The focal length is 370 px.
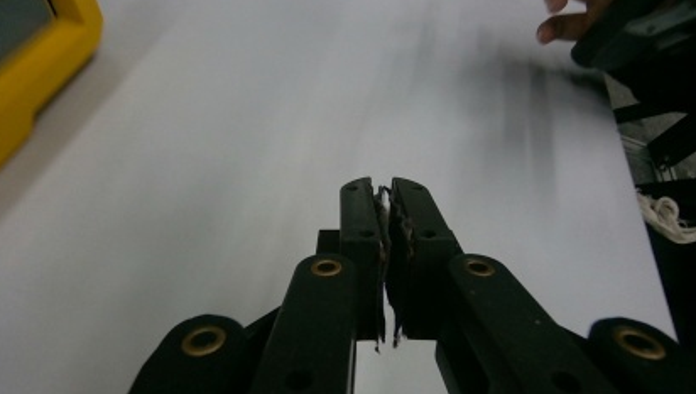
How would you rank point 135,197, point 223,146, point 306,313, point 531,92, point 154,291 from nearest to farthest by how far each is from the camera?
1. point 306,313
2. point 154,291
3. point 135,197
4. point 223,146
5. point 531,92

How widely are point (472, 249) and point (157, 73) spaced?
0.216 metres

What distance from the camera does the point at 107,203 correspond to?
176 mm

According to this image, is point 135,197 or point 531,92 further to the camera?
point 531,92

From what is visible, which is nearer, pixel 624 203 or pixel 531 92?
pixel 624 203

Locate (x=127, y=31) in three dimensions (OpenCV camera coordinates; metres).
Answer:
(-0.144, -0.108, 0.237)

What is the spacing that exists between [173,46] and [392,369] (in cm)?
23.4

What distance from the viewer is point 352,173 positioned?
8.55 inches

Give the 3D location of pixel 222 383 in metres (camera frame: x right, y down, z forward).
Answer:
(-0.017, 0.025, 0.049)

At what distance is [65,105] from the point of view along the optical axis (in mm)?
198

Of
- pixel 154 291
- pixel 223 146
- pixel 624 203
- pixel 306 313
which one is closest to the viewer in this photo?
pixel 306 313

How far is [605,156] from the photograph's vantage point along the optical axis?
10.82 inches

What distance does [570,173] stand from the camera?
257mm

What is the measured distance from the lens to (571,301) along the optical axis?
0.671ft

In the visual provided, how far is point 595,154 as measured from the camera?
0.898 feet

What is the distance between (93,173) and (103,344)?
0.279ft

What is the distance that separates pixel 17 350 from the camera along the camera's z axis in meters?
0.139

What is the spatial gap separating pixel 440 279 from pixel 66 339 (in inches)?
5.99

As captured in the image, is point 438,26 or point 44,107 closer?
point 44,107

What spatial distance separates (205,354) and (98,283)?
0.445 feet

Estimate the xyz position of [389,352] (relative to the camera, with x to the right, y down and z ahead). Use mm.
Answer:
(19, 72, 169)

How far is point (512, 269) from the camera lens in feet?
0.679

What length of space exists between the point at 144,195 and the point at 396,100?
0.169m
